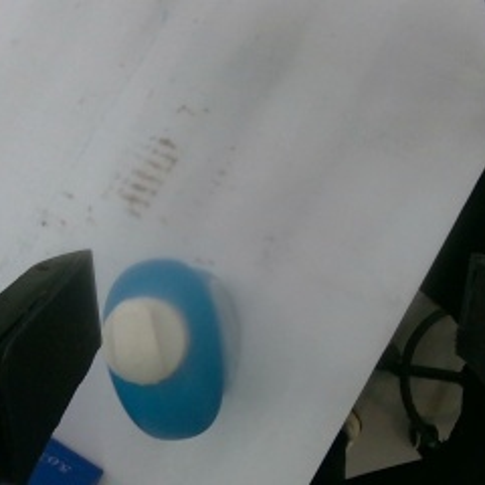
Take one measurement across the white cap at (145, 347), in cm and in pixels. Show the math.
Real size: about 3.2 cm
Edge pixels: (145, 298), (145, 382)
Size in the image = 382 - 298 = 84 px
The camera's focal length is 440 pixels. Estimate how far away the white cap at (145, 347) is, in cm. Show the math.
Distance from the camera = focal length * real size / size in the image = 440 * 3.2 / 84 = 16.8 cm
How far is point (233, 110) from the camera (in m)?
0.376
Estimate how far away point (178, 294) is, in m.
0.182
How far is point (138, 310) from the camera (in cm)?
16.0
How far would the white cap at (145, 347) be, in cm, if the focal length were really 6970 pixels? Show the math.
Distance from the camera = focal length * real size / size in the image = 6970 * 3.2 / 84 = 265.5 cm
